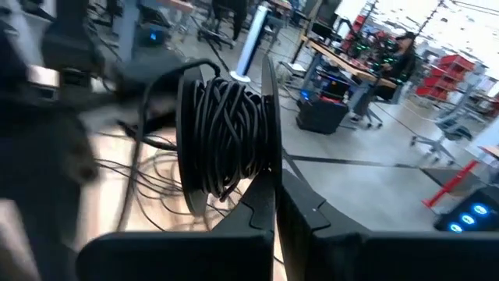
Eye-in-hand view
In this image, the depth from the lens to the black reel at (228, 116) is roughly 104 mm.
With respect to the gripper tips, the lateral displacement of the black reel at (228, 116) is 19 mm left.
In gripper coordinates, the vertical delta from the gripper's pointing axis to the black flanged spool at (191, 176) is 3 mm up.
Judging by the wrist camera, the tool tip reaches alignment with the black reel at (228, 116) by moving up.
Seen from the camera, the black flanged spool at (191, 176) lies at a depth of 107 mm.
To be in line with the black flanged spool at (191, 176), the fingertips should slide 35 mm left.
